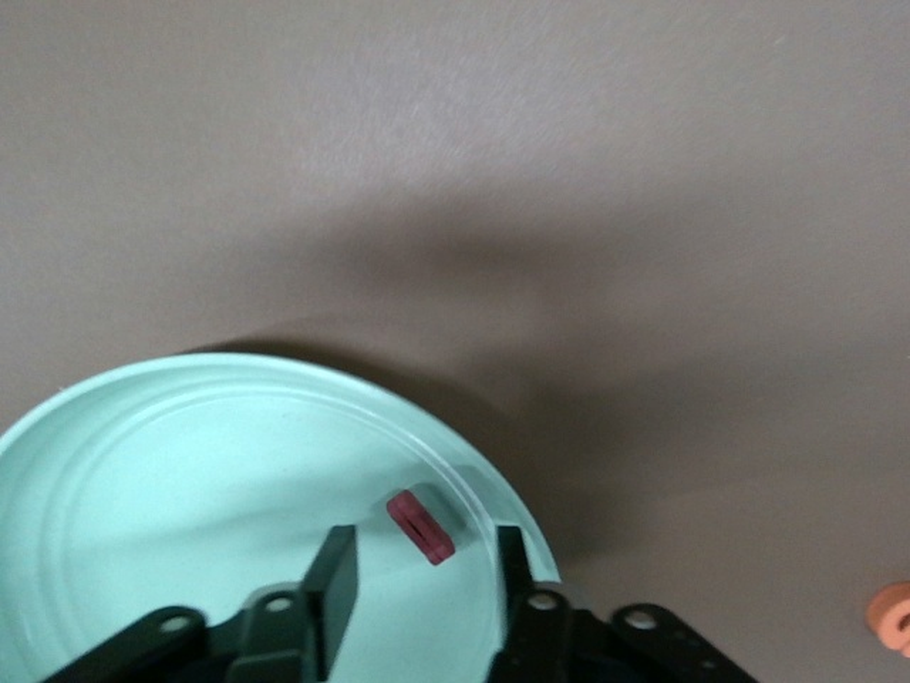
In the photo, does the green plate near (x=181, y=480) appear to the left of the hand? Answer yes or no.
yes
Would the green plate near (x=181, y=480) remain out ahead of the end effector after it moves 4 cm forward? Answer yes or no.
no
